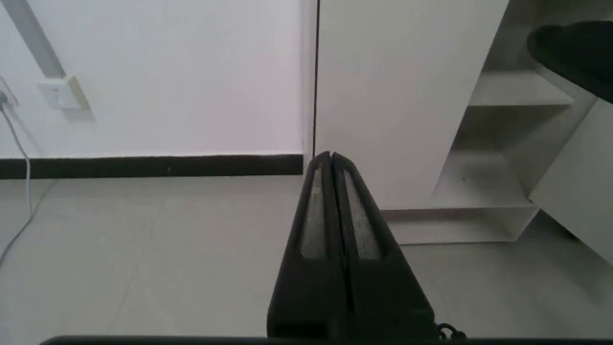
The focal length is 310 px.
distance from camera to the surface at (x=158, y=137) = 72.6 centimetres
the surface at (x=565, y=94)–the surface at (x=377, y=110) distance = 33.3 centimetres
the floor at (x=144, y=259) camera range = 63.4 centimetres
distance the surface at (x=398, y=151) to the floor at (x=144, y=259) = 54.0 centimetres
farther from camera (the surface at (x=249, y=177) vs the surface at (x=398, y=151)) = the surface at (x=249, y=177)
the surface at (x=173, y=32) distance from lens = 59.5 centimetres
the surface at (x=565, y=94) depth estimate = 51.6 centimetres
